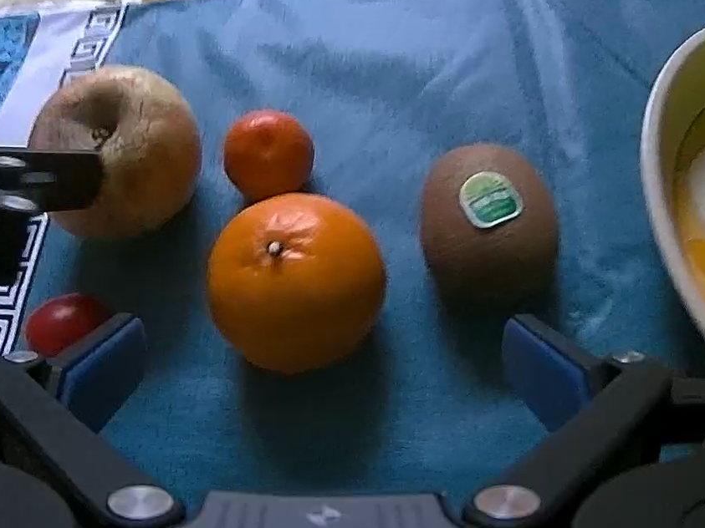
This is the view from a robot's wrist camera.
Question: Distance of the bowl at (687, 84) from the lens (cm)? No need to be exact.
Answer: 23cm

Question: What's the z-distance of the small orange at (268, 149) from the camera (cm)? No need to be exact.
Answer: 24cm

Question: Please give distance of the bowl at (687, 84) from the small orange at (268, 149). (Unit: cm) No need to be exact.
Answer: 17cm

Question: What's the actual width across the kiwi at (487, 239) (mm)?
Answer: 47mm

